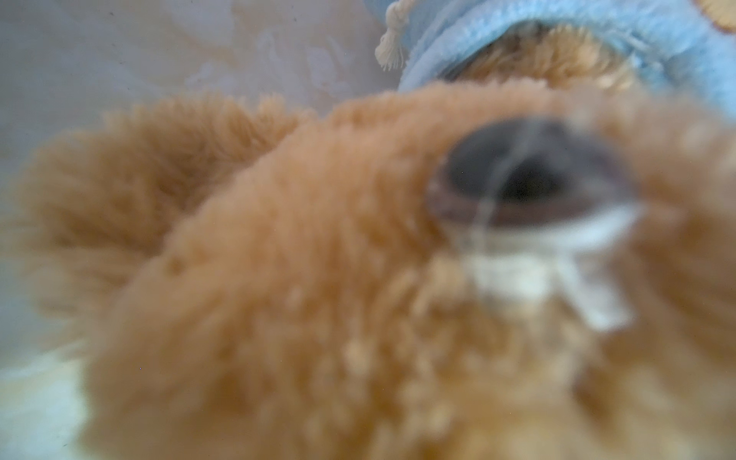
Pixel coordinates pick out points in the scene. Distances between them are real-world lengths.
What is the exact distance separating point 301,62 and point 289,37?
10 mm

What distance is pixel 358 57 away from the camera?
0.435 feet

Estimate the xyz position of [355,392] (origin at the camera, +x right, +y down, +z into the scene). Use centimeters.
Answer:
(-0.3, 2.5, 4.0)

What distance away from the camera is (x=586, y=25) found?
0.219ft

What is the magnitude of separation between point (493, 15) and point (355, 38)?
8.0 cm

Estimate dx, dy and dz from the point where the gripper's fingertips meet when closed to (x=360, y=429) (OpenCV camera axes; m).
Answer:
(-0.001, -0.022, -0.056)

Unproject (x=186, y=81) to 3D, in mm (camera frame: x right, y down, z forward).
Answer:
(-76, -52, 105)

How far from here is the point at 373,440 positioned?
0.123 ft

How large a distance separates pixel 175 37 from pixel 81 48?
2.9cm

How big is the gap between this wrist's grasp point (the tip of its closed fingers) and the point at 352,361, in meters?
0.060

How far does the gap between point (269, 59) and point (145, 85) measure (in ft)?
0.160

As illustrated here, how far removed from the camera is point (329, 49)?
0.413 feet

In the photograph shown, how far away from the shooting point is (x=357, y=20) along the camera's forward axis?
12.9cm

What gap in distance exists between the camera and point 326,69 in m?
0.127

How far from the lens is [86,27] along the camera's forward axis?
0.090 meters

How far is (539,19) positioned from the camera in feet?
0.226

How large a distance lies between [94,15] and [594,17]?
0.518ft

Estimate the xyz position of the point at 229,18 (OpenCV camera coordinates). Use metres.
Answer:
(-0.059, -0.078, 0.107)

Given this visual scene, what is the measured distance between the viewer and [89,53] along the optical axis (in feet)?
0.300
